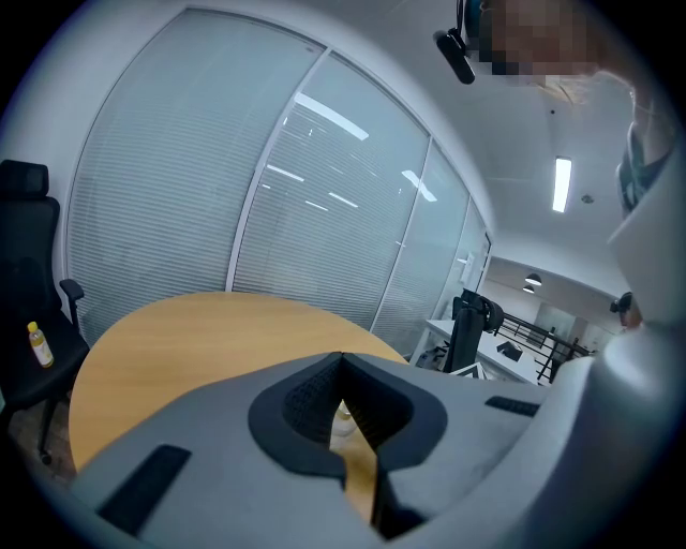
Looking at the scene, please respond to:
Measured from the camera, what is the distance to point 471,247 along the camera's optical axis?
2.002 m

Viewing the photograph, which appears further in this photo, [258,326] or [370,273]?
[370,273]

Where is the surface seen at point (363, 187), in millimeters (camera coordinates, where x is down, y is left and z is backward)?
(-551, -129, -938)

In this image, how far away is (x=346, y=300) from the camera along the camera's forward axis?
3.710ft

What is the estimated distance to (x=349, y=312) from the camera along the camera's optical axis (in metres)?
1.175

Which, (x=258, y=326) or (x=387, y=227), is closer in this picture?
(x=258, y=326)

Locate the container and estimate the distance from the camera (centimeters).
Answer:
(341, 421), 21.9 centimeters

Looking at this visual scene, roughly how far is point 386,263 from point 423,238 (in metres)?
0.488

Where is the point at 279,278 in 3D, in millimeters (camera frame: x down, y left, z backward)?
(19, 353, -856)

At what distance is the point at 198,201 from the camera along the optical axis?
0.551m

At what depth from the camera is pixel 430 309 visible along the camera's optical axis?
1795mm

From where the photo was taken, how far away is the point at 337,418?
0.221 metres

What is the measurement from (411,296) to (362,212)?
957 mm

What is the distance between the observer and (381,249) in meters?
1.145

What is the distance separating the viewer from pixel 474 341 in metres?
0.717

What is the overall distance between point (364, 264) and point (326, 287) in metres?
0.316

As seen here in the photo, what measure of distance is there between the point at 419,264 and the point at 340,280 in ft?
2.718

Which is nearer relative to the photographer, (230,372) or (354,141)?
(230,372)
